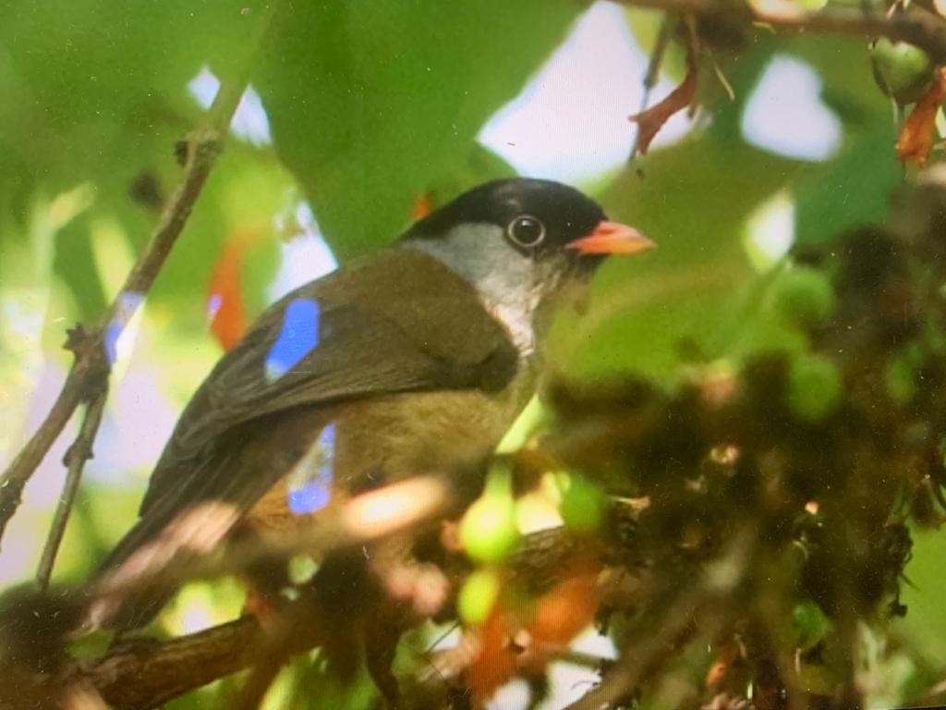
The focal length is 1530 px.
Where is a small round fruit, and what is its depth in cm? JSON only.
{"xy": [491, 523], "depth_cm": 30.8}
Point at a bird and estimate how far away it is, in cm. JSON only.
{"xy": [369, 379], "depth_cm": 30.2}
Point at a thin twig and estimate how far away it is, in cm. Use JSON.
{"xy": [70, 484], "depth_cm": 29.1}
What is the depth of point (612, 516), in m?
0.312
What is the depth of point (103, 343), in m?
0.295
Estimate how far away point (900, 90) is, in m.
0.328
